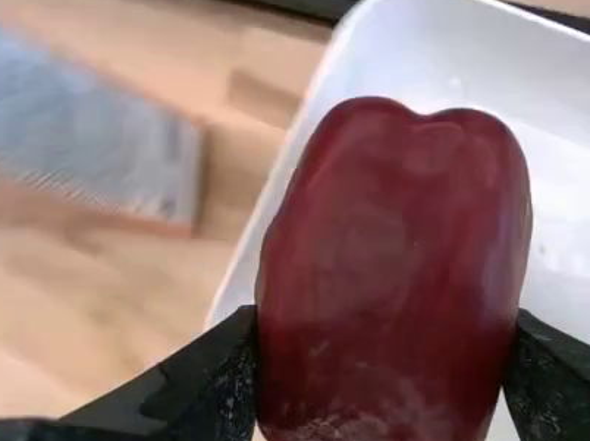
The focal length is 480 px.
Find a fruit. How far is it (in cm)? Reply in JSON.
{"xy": [398, 239], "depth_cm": 8.7}
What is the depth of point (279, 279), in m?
0.092
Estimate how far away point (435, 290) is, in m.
0.086
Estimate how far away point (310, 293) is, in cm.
8.9
